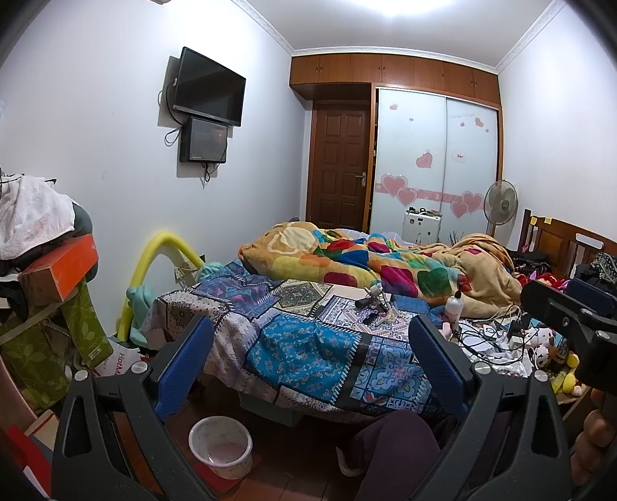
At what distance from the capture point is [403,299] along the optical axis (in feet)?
2.621

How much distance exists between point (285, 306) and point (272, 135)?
2.148 metres

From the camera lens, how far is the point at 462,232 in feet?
7.496

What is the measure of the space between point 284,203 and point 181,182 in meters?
1.673

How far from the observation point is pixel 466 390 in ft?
0.210

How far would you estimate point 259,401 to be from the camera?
29.76 inches

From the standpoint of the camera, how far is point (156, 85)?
0.918 metres

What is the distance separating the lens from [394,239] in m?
1.558

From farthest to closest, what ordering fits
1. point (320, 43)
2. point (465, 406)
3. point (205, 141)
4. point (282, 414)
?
1. point (320, 43)
2. point (205, 141)
3. point (282, 414)
4. point (465, 406)

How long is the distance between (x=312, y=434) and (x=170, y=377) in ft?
2.942

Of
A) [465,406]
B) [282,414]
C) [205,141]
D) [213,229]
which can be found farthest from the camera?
[213,229]

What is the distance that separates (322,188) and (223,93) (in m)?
2.066

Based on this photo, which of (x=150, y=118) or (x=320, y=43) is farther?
(x=320, y=43)

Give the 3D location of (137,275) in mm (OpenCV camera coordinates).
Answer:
(-941, 136, 1078)

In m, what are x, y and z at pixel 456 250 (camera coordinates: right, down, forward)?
(0.752, 0.000, 1.062)

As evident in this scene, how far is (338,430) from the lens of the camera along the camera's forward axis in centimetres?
72.0

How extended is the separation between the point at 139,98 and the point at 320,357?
145.6cm

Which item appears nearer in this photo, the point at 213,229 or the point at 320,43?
the point at 213,229

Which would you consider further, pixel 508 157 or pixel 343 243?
pixel 508 157

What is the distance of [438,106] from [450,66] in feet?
1.961

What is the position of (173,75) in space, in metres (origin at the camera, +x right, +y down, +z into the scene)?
(-0.811, -1.043, 0.989)

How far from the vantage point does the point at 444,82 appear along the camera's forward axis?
1.868 metres

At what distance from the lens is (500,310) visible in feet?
2.561
